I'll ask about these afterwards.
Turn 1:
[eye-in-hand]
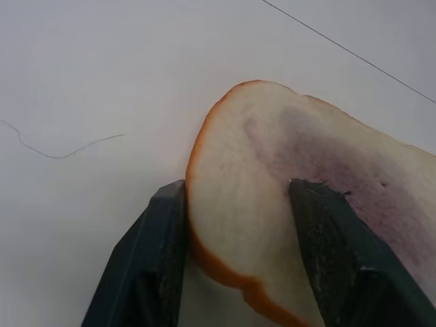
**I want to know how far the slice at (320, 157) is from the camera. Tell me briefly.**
Roughly 11.3 cm from the viewpoint.

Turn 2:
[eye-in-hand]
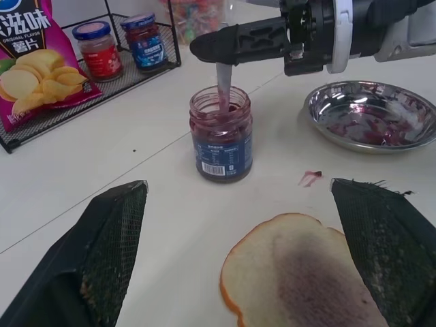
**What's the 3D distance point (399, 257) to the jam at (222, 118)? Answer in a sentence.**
I get 18.1 cm.

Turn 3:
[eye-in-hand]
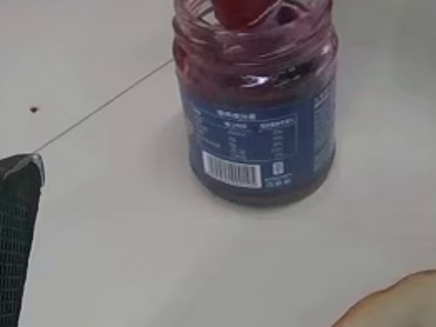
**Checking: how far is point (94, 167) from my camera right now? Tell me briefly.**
28.6 cm from the camera.

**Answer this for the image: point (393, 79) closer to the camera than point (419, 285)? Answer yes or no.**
No.

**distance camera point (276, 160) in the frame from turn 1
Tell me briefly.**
Around 10.5 cm.

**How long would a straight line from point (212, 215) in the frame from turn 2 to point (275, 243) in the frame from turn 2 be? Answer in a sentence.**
It comes to 6.6 cm.

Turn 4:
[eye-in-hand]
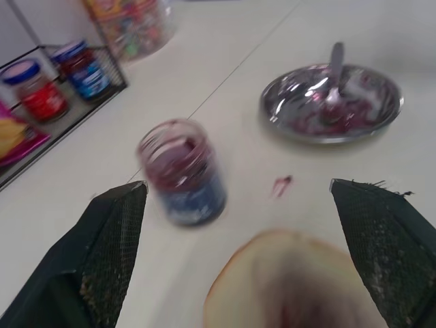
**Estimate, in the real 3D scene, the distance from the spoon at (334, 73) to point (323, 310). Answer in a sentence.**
They're about 26.1 cm apart.

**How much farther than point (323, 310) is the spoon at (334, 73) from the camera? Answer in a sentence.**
I'd say 15.3 cm.

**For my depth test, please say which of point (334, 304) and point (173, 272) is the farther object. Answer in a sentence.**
My answer is point (173, 272).

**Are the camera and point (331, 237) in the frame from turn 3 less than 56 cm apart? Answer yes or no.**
Yes.

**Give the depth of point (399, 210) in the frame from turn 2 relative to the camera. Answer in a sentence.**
It's about 6.7 cm away.

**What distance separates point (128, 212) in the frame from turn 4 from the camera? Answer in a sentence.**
Point (128, 212) in the frame from turn 4 sits about 8.3 cm away.

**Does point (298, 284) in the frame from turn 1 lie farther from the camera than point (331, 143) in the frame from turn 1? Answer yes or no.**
No.

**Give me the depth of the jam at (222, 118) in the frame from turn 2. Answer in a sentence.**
The camera is 23.1 cm from the jam at (222, 118) in the frame from turn 2.

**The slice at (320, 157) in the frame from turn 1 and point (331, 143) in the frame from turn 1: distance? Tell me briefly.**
Estimated: 1.1 cm.

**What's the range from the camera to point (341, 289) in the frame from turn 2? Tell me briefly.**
About 17.7 cm.

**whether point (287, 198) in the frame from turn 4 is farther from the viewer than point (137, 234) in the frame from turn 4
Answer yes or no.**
Yes.

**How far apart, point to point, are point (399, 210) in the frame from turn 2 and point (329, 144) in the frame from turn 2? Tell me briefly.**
Just about 25.3 cm.

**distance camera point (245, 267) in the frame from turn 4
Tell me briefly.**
Looks like 19.2 cm.

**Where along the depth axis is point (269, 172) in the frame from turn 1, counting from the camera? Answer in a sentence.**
It's about 10.1 cm away.

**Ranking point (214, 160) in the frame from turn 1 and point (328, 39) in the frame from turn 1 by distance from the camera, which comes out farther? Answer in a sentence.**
Point (328, 39) in the frame from turn 1 is further.

